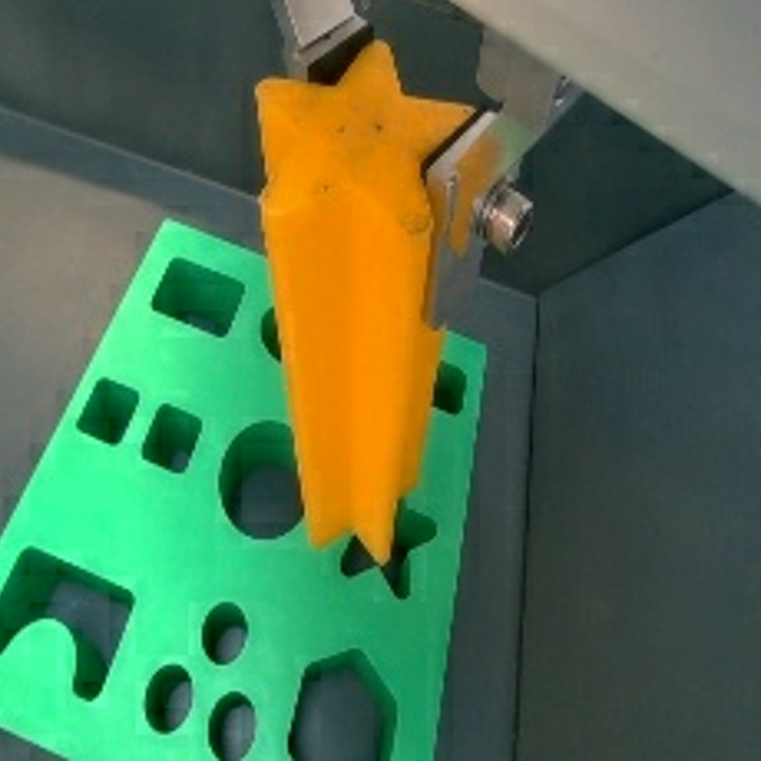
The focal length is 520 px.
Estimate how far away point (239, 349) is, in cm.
32.1
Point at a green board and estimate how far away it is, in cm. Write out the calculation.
Location: (153, 590)
Edge pixels: (44, 459), (448, 623)
Size in pixels = sqrt((448 - 44)^2 + (623 - 459)^2) = 436 px
Physical size ≈ 22.7 cm
Depth = focal length * physical size / size in pixels = 520 * 22.7 / 436 = 27.1 cm
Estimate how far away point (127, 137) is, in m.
0.437
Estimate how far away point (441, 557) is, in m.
0.283
